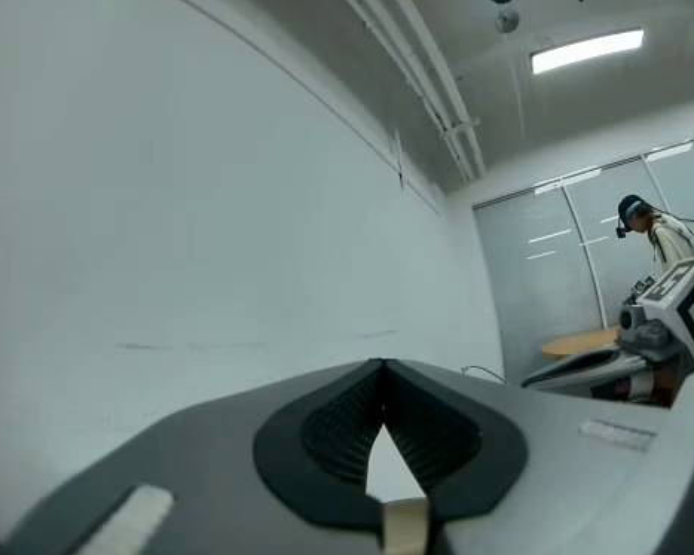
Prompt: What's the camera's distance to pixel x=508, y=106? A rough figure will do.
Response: around 1.9 meters

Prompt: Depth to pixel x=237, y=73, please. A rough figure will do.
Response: around 0.5 meters

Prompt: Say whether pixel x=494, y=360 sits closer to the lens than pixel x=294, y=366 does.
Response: nope

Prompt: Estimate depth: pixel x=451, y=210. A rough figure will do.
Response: around 2.4 meters

